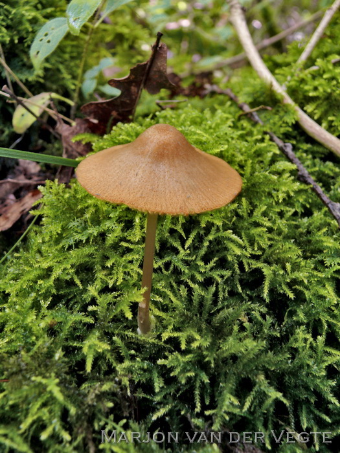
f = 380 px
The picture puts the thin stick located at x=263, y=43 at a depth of 9 inches.
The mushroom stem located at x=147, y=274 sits 4 inches from the camera.
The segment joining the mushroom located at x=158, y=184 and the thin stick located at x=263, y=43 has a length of 7 inches.
